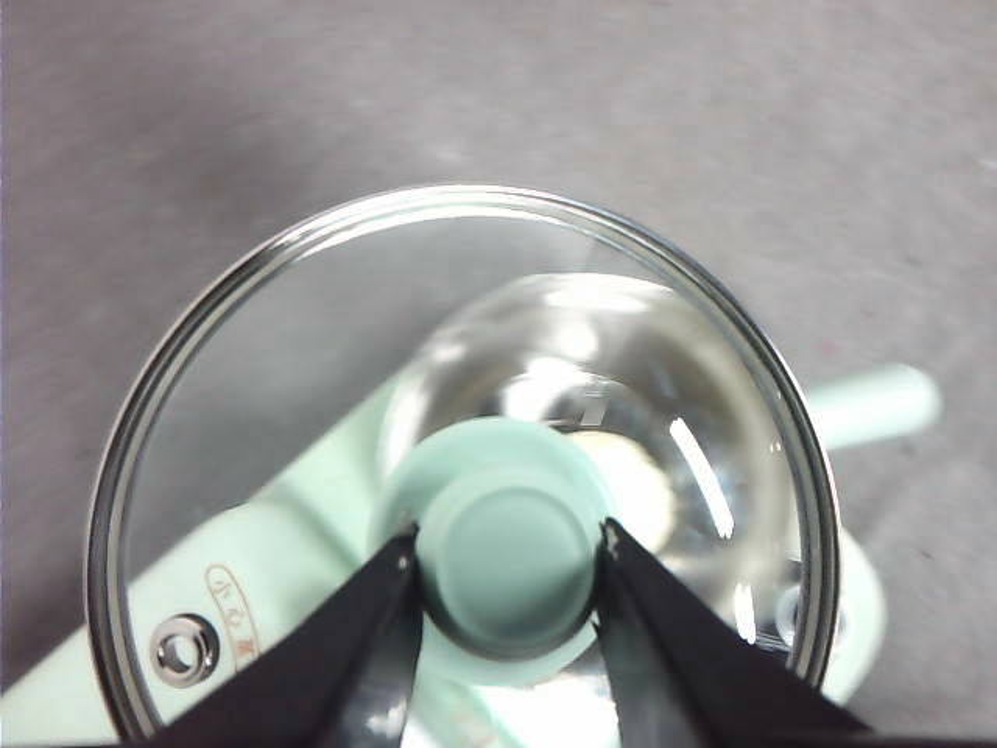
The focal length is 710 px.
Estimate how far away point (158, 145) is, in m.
0.41
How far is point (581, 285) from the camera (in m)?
0.17
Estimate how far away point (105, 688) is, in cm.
13.8
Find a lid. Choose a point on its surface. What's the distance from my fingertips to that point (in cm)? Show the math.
Where the fingertips would meet: pixel (515, 544), depth: about 12.3 cm
Lid: pixel (503, 354), depth: about 18.6 cm
Ahead = object depth - fingertip depth = 18.6 - 12.3 = 6.3 cm
Right of the fingertips: about -0.3 cm
Down from the fingertips: about -3.5 cm
Total distance = sqrt(ahead^2 + right^2 + down^2) = sqrt(6.3^2 + (-0.3)^2 + (-3.5)^2) = 7.2 cm
